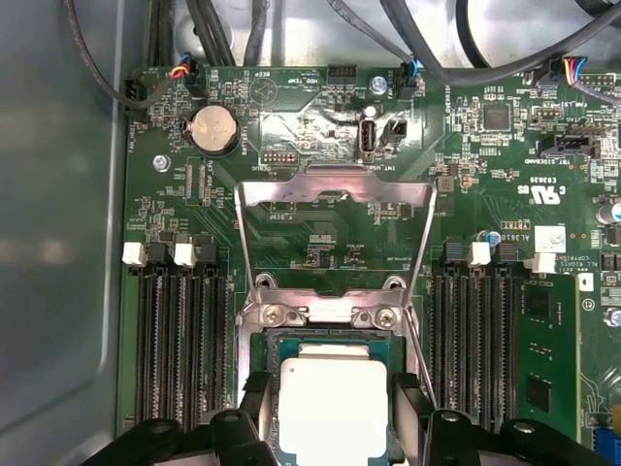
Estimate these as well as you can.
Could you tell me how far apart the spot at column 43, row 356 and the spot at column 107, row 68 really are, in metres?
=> approx 0.114 m
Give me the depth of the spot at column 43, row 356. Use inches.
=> Roughly 4.9 in.
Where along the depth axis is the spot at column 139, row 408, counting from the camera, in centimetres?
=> The spot at column 139, row 408 sits about 16.1 cm away.
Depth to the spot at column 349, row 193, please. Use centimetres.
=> Estimated at 16.5 cm.
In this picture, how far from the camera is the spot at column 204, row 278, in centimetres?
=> Somewhere near 16.1 cm.
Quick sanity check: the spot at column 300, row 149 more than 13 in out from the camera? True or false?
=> False.
